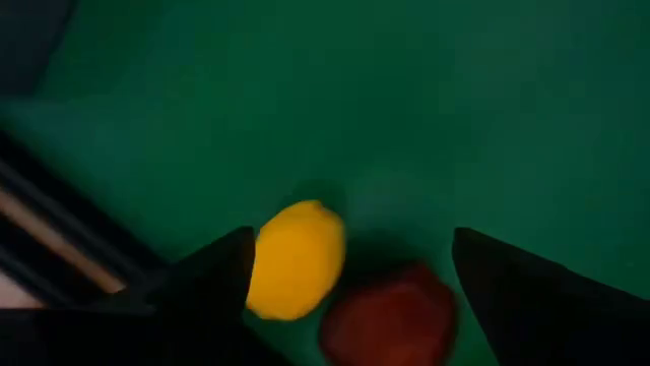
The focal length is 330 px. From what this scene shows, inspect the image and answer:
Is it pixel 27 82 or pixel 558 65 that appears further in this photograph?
pixel 27 82

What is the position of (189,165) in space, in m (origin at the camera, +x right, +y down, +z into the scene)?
(-0.080, -0.012, 0.189)

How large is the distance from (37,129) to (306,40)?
6.62 inches

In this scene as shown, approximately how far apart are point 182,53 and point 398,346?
0.598ft

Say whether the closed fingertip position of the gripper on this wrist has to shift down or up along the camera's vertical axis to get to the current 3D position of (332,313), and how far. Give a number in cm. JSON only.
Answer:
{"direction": "down", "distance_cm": 4.8}

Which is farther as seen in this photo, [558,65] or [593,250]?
[593,250]

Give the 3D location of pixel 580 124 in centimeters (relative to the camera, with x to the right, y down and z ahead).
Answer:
(12.8, -3.1, 16.4)

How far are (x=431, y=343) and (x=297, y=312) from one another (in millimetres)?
64

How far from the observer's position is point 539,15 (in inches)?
6.00

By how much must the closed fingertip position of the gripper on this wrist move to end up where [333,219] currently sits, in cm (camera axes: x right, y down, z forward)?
(-0.7, -0.3, 4.9)

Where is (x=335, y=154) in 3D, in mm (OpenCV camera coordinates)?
(4, -18, 180)

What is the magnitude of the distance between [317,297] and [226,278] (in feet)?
0.256

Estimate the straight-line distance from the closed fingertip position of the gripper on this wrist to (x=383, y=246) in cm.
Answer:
8.8

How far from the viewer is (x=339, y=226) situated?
0.521 feet

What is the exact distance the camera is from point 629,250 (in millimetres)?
180

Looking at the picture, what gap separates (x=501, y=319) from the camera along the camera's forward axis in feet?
0.269

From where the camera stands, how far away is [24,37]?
0.168 metres

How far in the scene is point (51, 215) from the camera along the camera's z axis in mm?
191

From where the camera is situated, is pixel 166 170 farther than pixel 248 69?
Yes

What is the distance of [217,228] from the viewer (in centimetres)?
20.0

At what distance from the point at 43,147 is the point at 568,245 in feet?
1.019

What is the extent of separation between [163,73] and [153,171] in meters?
0.056

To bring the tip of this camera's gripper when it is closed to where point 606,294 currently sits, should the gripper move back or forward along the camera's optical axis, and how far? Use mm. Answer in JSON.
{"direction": "back", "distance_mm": 46}

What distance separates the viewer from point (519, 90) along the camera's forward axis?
0.533 ft

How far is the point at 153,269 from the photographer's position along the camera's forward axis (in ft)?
0.664
